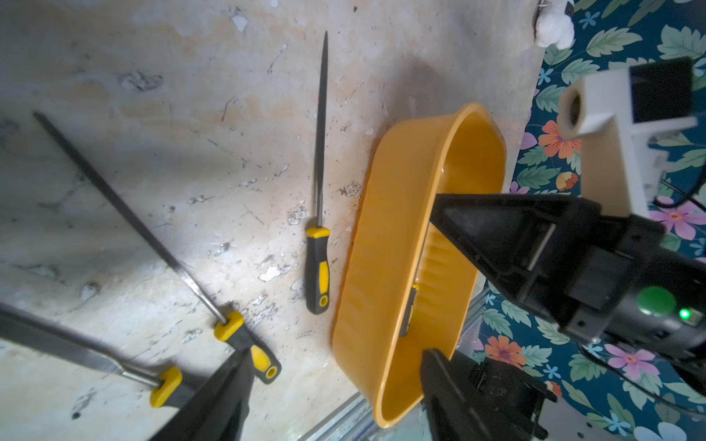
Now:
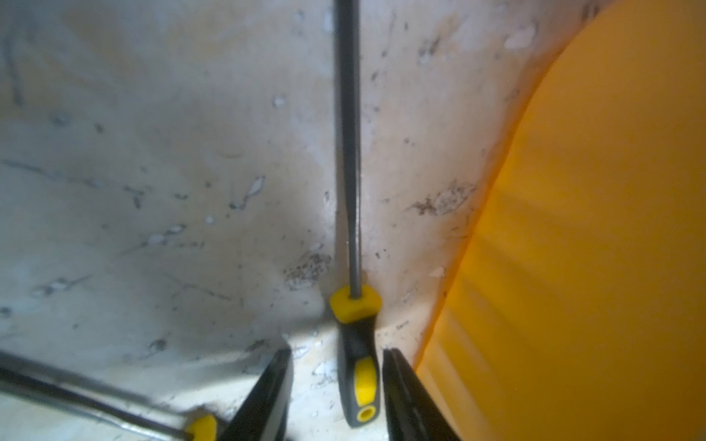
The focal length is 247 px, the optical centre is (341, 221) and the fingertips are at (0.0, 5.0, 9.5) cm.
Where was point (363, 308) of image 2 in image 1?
[320, 234]
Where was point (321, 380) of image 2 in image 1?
[294, 295]
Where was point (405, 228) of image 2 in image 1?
[336, 200]
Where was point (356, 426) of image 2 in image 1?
[318, 313]
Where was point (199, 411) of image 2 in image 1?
[228, 307]
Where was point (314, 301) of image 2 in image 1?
[298, 234]
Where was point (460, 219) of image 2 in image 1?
[356, 200]
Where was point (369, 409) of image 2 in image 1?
[325, 298]
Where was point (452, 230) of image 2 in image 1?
[353, 206]
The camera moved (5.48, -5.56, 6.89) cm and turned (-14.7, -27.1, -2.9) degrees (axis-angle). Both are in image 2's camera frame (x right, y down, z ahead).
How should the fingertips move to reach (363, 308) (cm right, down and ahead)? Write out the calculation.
Same point in image 1: (320, 234)
Lens distortion: small
Corrected for the turn = (320, 234) rotated by (14.7, 27.1, 2.9) degrees = (445, 169)
Disparity in y = 169 - 308 = -139 px
Pixels from centre = 169 - 221 = -52 px
Depth = (focal length * move down - pixels from centre * move ahead) / disparity = (247 * (-5.56) - (-52) * 6.89) / (-139) = (-1373.32 - (-358.28)) / (-139) = -1015.04 / (-139) = 7.3 cm
Right of the camera ~ 0.6 cm
Down from the camera ~ 2.4 cm
From the fingertips = (right, down, depth) - fingertips = (0.6, 2.4, 7.3) - (0.0, 5.0, 9.5) = (0.6, -2.6, -2.2) cm
Between the fingers? no
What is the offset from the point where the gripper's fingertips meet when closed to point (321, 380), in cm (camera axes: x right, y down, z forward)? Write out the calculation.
Same point in image 1: (294, 295)
Lens distortion: small
Corrected for the turn = (294, 295) rotated by (14.7, 27.1, 2.9) degrees = (411, 230)
Disparity in y = 230 - 380 = -150 px
Pixels from centre = 230 - 221 = 9 px
Depth = (focal length * move down - pixels from centre * move ahead) / disparity = (247 * (-5.56) - 9 * 6.89) / (-150) = (-1373.32 - 62.01) / (-150) = -1435.33 / (-150) = 9.6 cm
Right of the camera ~ -0.7 cm
Down from the camera ~ 5.7 cm
From the fingertips = (right, down, depth) - fingertips = (-0.7, 5.7, 9.6) - (0.0, 5.0, 9.5) = (-0.7, 0.7, 0.1) cm
Between the fingers? yes
